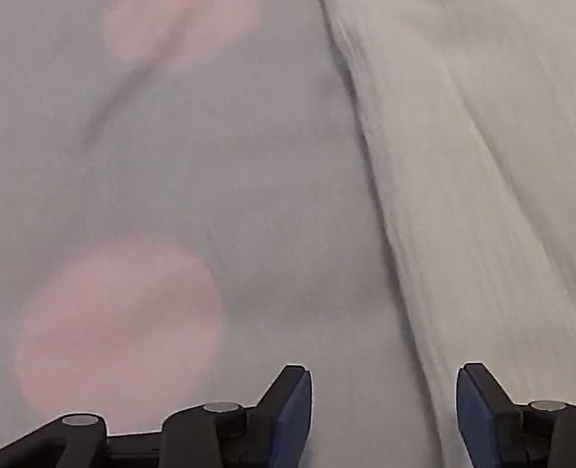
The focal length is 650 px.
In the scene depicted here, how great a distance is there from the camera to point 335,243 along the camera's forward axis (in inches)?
9.01

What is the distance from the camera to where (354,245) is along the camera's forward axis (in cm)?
22.9

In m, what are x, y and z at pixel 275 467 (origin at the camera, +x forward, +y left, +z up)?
(0.099, 0.003, -0.037)

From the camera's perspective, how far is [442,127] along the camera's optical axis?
0.254 meters

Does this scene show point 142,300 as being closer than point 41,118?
Yes

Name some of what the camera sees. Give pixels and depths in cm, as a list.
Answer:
- white garment [522, 65]: 27.3 cm

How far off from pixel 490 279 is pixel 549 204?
45 mm

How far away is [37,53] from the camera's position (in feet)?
0.868

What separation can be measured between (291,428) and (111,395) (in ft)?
0.337

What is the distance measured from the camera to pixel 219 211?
0.232 m

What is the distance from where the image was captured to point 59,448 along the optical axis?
0.090 m

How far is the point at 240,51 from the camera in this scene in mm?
268

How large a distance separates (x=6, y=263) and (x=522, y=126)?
21.1 centimetres

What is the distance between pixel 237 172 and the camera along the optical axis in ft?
0.790

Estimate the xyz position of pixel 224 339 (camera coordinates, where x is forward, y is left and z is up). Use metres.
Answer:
(0.211, 0.021, -0.035)

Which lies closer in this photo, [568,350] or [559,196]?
[568,350]
